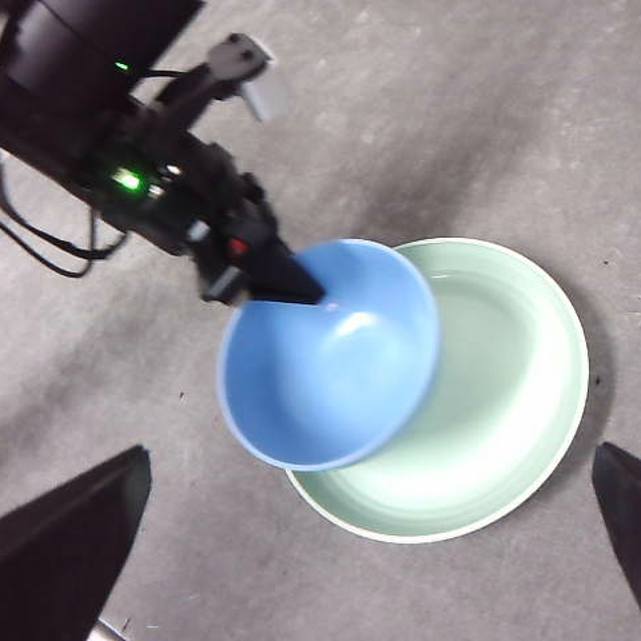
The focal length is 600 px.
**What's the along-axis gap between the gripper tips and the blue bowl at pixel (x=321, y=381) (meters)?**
about 0.243m

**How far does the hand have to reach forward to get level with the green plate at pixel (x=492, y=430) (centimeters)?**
about 20.3cm

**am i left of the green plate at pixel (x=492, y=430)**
yes

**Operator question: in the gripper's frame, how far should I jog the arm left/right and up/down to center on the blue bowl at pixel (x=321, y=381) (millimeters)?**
left 33mm, down 106mm

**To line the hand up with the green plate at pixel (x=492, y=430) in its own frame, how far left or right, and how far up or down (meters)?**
right 0.071m, down 0.118m

